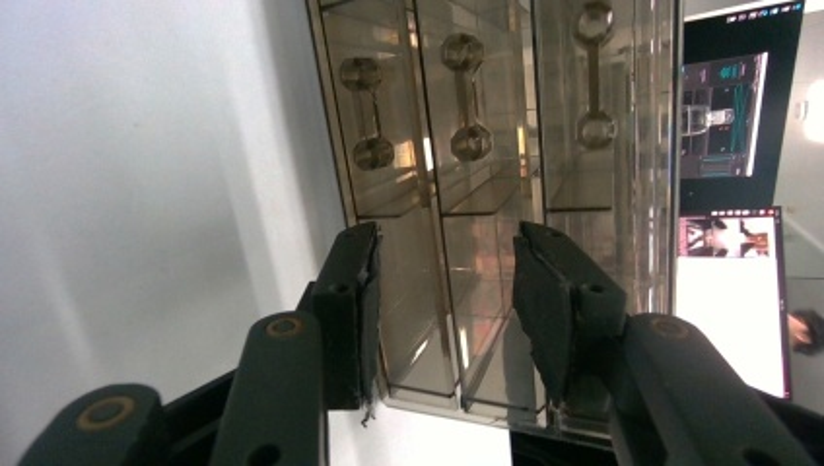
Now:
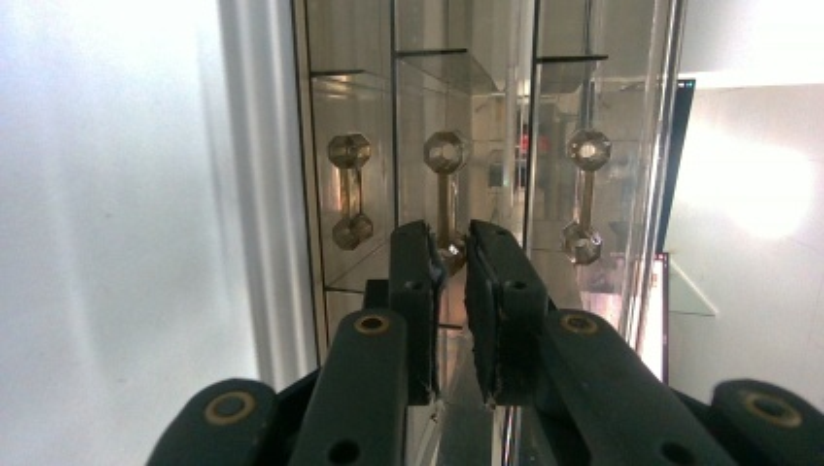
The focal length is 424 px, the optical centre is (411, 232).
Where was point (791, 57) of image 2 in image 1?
out of view
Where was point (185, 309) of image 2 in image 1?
[218, 207]
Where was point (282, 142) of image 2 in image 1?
[300, 70]
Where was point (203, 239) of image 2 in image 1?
[228, 148]
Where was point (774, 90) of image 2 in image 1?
out of view
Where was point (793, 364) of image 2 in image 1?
out of view
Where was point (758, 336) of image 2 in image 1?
out of view
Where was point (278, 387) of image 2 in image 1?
hidden
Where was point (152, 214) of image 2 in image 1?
[179, 119]
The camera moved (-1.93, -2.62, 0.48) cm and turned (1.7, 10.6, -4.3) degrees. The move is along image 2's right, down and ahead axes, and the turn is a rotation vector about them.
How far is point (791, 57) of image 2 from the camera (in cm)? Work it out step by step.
Match in image 1: out of view, so can't triangulate
Estimated depth ≈ 170.2 cm
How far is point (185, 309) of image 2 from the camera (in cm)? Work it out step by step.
Match in image 1: (218, 207)
Lens distortion: small
Corrected for the turn = (218, 207) rotated by (-1.7, -10.6, 4.3) degrees = (116, 198)
Parallax in y = 198 - 309 = -111 px
Pixels from centre = 198 - 232 = -34 px
Depth = (focal length * move down - pixels from centre * move ahead) / parallax = (424 * (-2.62) - (-34) * 0.48) / (-111) = (-1110.88 - (-16.32)) / (-111) = -1094.56 / (-111) = 9.9 cm
